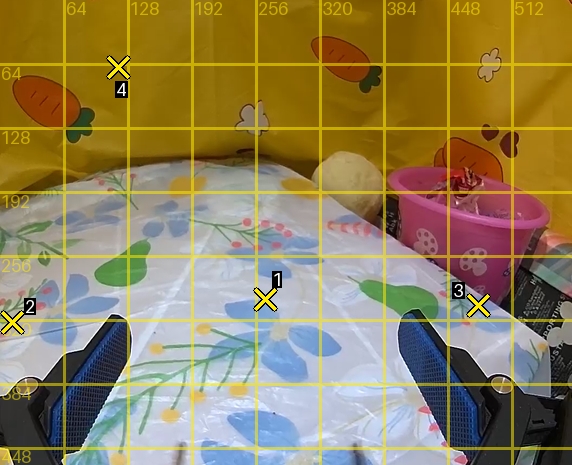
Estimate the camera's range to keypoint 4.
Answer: 41.4 centimetres from the camera.
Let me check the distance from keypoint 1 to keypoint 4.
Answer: My estimate is 40.8 centimetres.
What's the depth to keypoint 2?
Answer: Somewhere near 22.3 centimetres.
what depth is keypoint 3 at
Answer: Roughly 30.3 centimetres.
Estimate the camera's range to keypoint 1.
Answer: It's 30.1 centimetres away.
